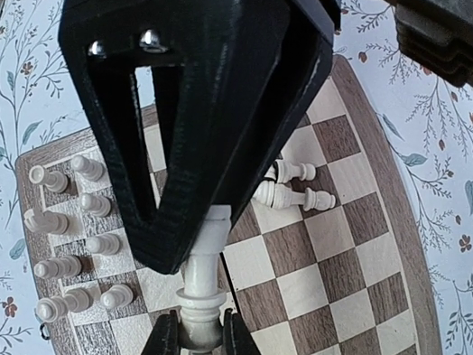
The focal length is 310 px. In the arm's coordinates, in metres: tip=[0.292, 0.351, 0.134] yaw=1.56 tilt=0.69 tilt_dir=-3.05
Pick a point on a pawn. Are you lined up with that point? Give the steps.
Pawn: at (119, 296)
Spot straight below the gripper: (213, 286)
Error right in the picture ≈ -0.060 m
Error up in the picture ≈ -0.006 m
Picture right, in the arm's axes = (cos(yaw), sin(yaw)) = (cos(1.56), sin(1.56)) = (0.011, 1.000)
Picture up, in the arm's axes = (-sin(yaw), cos(yaw)) = (-1.000, 0.011)
Move = error right × picture right + error up × picture up = -0.060 × (0.011, 1.000) + (-0.006) × (-1.000, 0.011) = (0.005, -0.060) m
Target = tip + move = (0.292, 0.351) + (0.005, -0.060) = (0.297, 0.291) m
Length of the move = √(0.005² + (-0.060)²) = 0.060 m
Lined up (within 0.02 m)? 0.060 ≥ 0.02, so no
